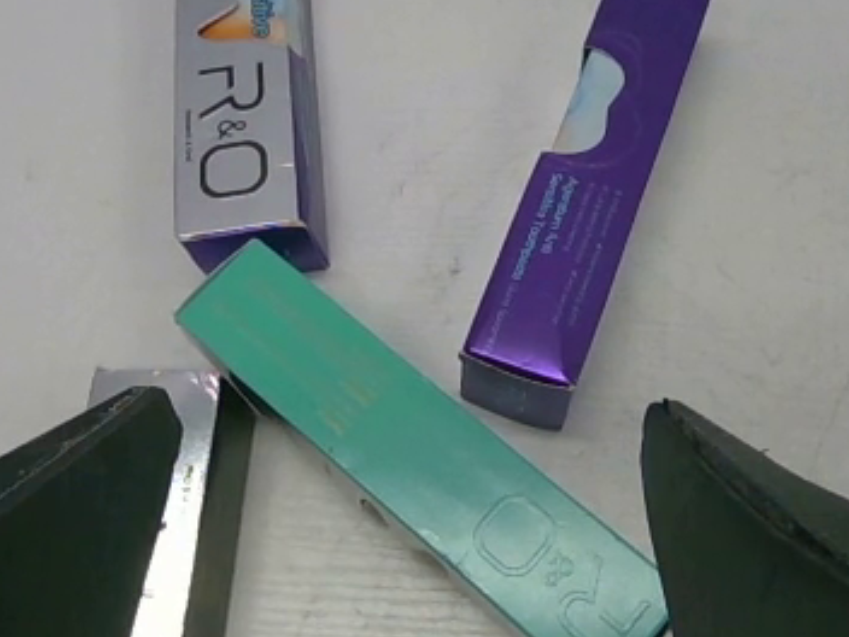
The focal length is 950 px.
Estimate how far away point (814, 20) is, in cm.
41.1
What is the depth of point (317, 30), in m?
0.431
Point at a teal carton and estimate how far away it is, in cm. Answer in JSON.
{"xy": [418, 457], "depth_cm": 29.6}
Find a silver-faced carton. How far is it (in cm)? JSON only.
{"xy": [249, 71], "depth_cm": 37.3}
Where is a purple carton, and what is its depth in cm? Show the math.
Position in the image: (592, 179)
Opposite edges: (536, 164), (640, 202)
Size in the image = √((640 − 536)² + (202 − 164)²) = 111 px
Physical size ≈ 3.9 cm
Depth = focal length × physical size ÷ size in the image = 950 × 3.9 ÷ 111 = 33.4 cm
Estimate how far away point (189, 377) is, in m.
0.318
